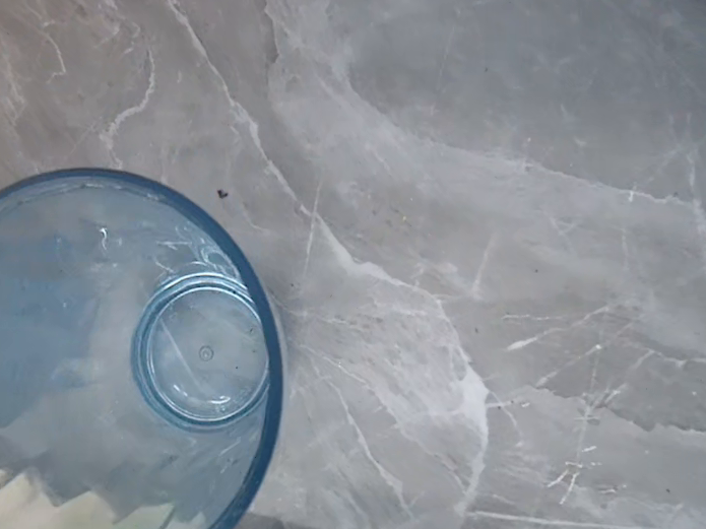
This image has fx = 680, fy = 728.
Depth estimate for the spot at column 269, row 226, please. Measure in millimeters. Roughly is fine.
278 millimetres
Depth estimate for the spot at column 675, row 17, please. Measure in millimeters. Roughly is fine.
286 millimetres
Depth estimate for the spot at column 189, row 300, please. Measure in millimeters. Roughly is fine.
273 millimetres
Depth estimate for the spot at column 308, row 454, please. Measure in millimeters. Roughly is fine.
271 millimetres
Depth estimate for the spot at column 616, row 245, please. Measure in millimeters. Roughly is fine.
279 millimetres
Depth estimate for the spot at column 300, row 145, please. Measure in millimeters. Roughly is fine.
280 millimetres
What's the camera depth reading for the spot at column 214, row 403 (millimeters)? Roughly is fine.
268 millimetres
